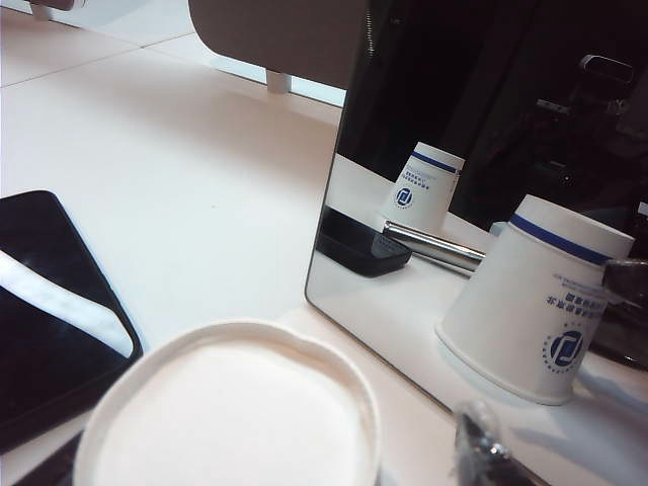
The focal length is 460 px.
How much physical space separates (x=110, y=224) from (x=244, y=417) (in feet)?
0.717

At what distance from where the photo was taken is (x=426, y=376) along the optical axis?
0.627 feet

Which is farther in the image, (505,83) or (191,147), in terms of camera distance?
(191,147)

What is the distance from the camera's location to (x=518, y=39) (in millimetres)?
145

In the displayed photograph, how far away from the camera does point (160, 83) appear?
0.447 meters

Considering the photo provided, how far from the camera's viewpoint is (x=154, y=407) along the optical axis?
3.49 inches

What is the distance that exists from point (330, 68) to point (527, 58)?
0.867 feet

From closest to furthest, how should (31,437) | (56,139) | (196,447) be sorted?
(196,447) < (31,437) < (56,139)

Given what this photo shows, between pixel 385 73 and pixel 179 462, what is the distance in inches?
5.77

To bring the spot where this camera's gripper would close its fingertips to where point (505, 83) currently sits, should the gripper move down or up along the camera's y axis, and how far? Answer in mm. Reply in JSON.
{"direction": "up", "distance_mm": 89}

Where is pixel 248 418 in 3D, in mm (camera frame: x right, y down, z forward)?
(-15, 34, 88)

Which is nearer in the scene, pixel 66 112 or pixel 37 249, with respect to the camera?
pixel 37 249

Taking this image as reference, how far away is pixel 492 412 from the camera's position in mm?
177

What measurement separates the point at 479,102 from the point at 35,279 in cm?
20.8

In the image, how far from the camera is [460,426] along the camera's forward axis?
175 mm

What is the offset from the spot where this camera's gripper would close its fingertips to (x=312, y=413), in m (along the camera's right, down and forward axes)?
(0.006, -0.004, -0.006)

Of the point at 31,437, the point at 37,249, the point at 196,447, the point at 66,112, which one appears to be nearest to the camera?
the point at 196,447

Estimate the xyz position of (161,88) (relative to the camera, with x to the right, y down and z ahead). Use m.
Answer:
(-0.158, -0.144, 0.435)

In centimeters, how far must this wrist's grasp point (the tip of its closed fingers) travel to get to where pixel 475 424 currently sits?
11.0

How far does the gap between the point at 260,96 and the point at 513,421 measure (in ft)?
1.165

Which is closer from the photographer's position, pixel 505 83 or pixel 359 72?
pixel 505 83

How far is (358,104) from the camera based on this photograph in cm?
18.3

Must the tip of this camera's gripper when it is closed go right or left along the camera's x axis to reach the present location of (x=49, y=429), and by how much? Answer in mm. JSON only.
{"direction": "left", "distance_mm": 95}

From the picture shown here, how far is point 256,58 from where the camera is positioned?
42.6cm

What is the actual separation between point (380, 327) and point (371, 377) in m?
0.022

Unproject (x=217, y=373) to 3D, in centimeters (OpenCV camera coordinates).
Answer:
(-2.3, 2.7, 9.6)

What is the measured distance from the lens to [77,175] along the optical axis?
1.015ft
